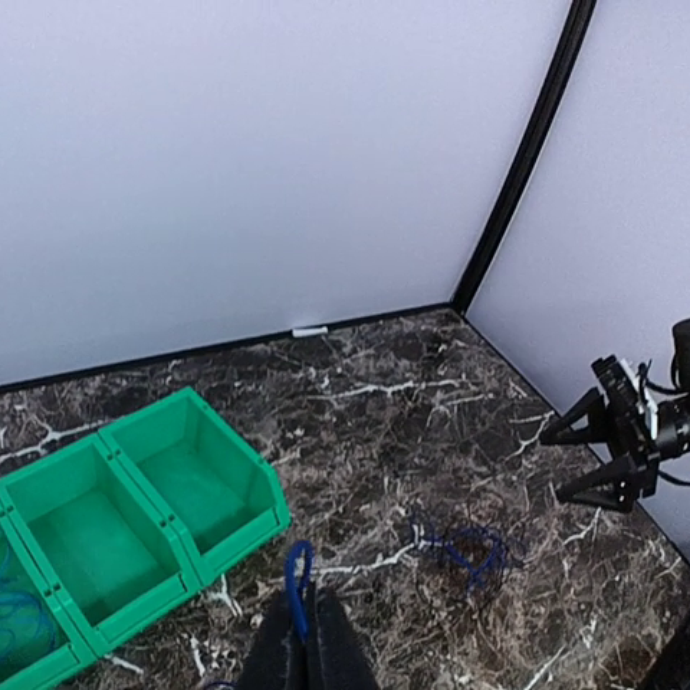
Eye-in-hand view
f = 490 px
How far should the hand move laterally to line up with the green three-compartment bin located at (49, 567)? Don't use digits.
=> left: twenty-one centimetres
